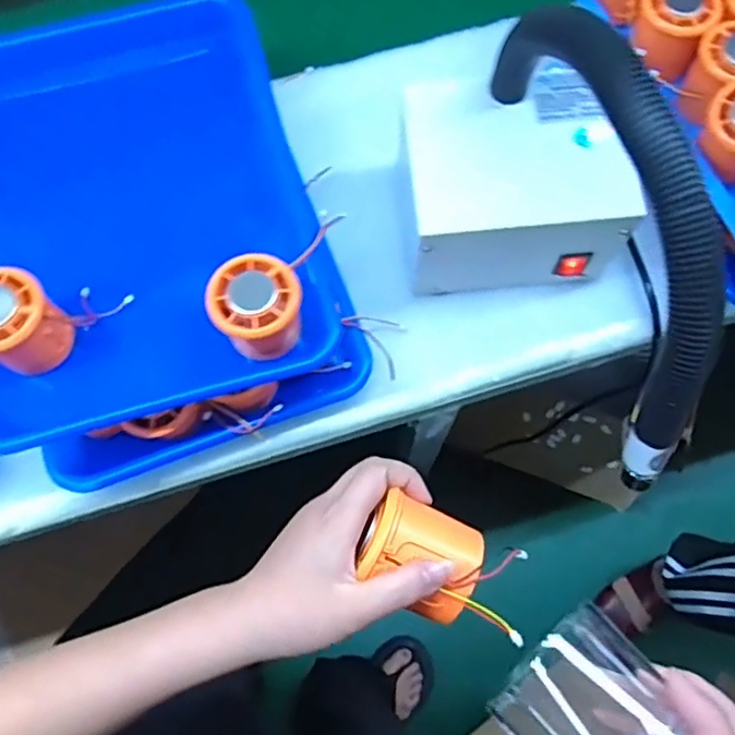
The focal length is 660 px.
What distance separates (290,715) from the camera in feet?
3.352

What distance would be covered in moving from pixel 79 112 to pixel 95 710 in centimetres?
41.2

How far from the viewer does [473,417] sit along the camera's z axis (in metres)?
0.977

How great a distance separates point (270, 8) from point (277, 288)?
0.431 meters

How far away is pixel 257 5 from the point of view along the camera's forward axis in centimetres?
69.3

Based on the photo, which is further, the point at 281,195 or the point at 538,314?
the point at 538,314

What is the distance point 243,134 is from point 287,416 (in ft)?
0.723

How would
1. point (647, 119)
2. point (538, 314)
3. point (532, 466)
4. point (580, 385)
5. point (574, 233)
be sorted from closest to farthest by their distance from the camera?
point (647, 119) → point (574, 233) → point (538, 314) → point (580, 385) → point (532, 466)

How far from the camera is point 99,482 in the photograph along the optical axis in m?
0.487

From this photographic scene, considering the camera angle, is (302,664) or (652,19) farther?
(302,664)

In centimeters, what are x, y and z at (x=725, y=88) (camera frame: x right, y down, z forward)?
(24.8, -19.3, 45.1)

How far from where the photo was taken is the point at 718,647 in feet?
4.154

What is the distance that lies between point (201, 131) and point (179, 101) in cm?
2.9

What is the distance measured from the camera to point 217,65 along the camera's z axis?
1.700 ft

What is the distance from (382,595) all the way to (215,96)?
0.397 metres

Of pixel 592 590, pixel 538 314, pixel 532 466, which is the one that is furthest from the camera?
pixel 592 590

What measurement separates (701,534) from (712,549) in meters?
0.090

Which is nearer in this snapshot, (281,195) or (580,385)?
(281,195)

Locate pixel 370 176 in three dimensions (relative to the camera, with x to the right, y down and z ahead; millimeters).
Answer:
(2, -165, 570)

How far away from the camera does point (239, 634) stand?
31.6 centimetres

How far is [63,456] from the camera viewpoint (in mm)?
484

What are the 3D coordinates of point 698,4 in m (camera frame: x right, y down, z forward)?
(0.243, -0.266, 0.478)

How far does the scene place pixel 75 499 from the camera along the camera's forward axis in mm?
507
